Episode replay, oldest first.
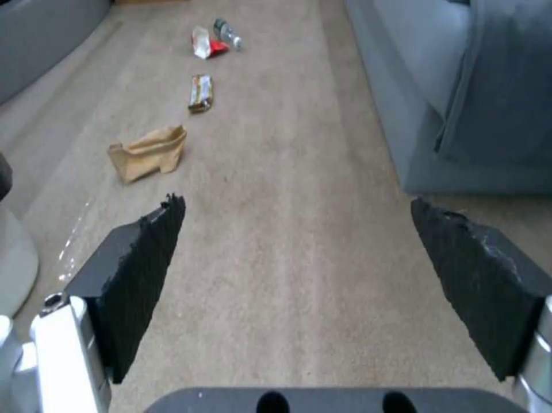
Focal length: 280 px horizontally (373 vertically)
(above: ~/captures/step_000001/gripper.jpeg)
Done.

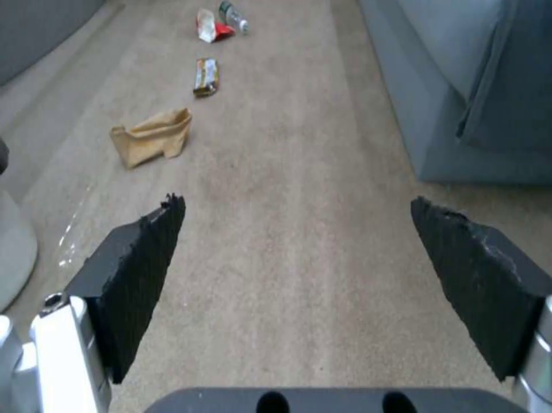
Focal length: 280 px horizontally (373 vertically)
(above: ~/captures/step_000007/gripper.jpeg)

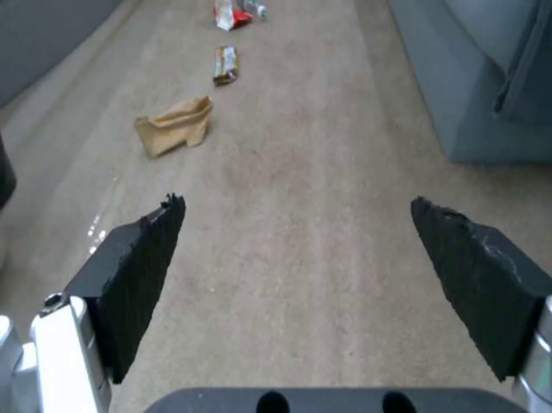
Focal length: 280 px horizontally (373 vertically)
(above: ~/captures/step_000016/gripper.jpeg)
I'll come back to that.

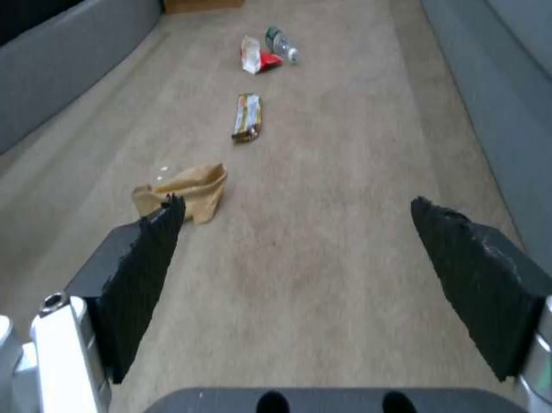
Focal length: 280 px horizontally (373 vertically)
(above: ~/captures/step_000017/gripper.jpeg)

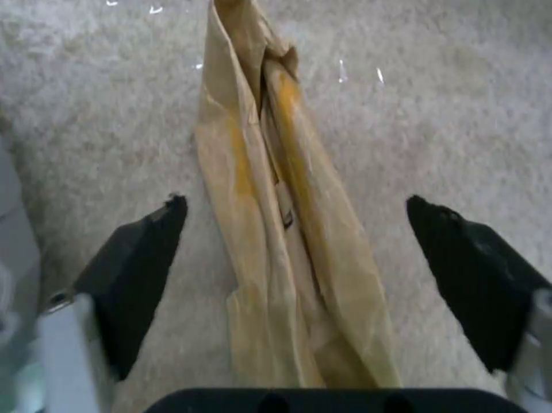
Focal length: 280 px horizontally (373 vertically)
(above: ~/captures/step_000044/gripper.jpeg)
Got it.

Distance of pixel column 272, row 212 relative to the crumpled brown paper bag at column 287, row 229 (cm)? 1.0 cm
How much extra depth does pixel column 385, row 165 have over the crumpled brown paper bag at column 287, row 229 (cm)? 5.7 cm
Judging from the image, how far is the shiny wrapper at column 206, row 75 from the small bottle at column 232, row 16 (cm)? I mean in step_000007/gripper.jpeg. 30.1 cm
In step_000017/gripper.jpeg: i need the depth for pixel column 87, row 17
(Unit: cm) 99.1 cm
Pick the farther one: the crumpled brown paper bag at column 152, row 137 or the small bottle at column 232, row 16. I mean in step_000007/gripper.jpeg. the small bottle
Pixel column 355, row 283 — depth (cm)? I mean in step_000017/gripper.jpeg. 45.1 cm
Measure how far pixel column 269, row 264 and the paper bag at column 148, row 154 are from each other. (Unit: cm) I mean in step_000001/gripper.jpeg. 39.4 cm
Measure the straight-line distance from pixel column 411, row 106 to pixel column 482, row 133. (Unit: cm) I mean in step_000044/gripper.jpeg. 5.4 cm
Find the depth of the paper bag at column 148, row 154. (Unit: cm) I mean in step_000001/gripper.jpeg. 70.4 cm
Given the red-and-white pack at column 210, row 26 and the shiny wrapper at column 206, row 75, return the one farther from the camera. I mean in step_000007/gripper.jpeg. the red-and-white pack
